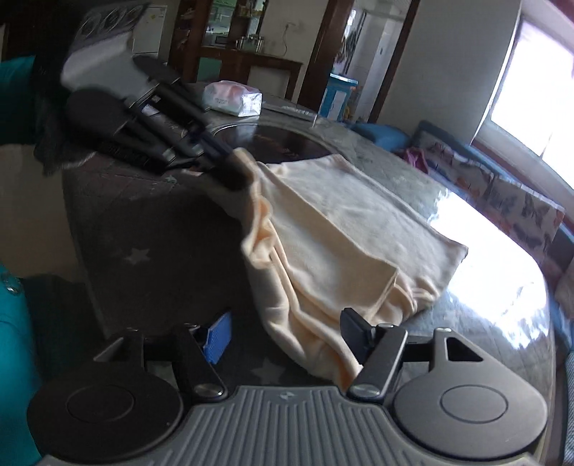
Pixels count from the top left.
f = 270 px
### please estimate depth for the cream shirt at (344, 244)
9.8 in.

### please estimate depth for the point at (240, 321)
7.3 in.

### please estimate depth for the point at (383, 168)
20.4 in.

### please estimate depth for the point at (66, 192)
9.2 in.

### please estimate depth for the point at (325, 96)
110.6 in.

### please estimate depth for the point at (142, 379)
2.2 in.

